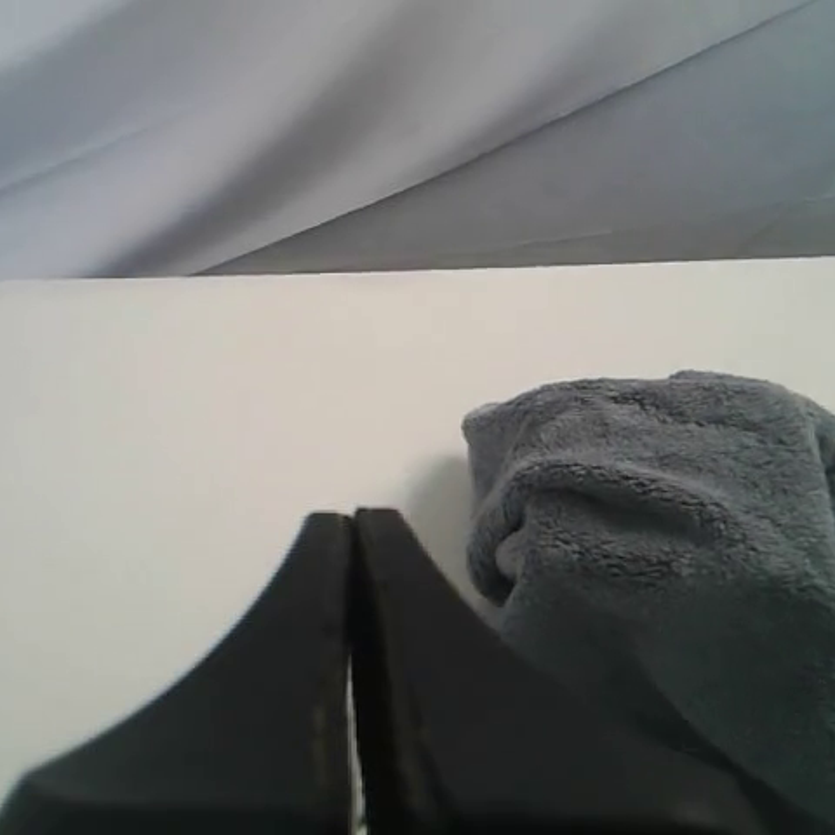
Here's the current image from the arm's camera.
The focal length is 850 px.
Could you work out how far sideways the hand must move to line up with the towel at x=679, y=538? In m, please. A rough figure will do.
right by 0.10
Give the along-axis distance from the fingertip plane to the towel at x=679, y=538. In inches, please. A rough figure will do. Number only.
5
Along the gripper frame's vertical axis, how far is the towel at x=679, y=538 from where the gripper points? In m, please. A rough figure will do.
down by 0.07
